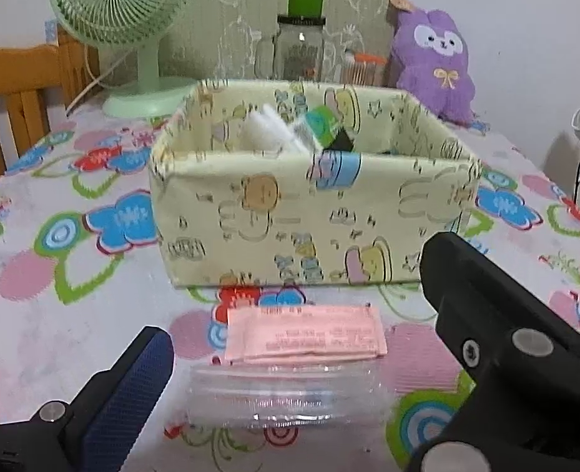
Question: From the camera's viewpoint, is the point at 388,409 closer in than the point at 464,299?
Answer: No.

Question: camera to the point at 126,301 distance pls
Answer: Roughly 24.3 centimetres.

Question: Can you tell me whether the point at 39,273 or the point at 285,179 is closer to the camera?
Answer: The point at 285,179.

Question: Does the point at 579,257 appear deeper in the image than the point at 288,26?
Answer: No.

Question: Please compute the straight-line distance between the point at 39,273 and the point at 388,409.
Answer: Roughly 26.7 centimetres.

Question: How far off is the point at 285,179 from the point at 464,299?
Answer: Roughly 14.4 centimetres.

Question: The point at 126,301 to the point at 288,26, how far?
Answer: Roughly 43.7 centimetres.

